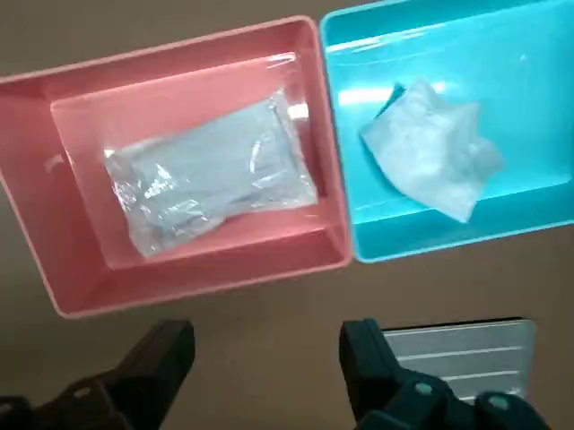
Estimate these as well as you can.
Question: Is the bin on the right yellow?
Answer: No, the bin on the right is bright turquoise blue.

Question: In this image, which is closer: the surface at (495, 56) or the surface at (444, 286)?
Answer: Closer: the surface at (495, 56)

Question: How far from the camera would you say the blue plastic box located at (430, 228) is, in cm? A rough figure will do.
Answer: Close to 40 centimeters.

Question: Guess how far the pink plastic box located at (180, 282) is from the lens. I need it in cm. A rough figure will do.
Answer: Estimated at 38 centimeters.

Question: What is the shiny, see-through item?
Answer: It is a clear plastic bag with something pale grey inside.

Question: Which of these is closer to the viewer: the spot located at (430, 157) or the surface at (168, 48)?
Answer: The surface at (168, 48) is closer.

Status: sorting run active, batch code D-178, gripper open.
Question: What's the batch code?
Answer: The batch code is D-178.

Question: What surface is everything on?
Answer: A plain brown surface

